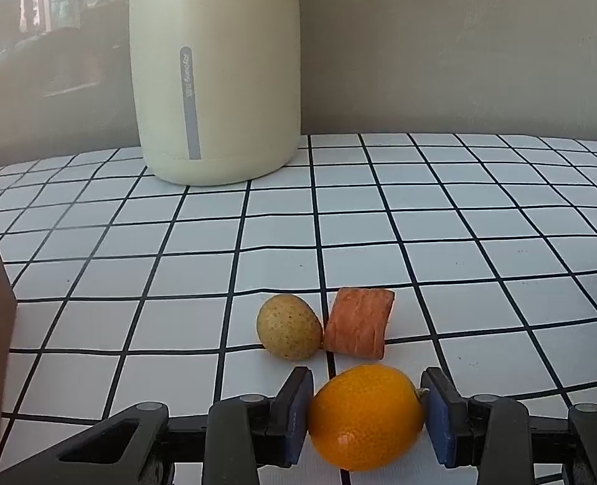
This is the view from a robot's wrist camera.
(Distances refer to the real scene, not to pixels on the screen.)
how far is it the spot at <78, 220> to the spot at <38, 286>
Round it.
Roughly 8 cm.
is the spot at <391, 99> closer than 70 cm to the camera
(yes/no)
Yes.
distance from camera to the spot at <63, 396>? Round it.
Estimated at 18 cm.
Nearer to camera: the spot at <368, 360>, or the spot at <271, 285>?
Should be the spot at <368, 360>.
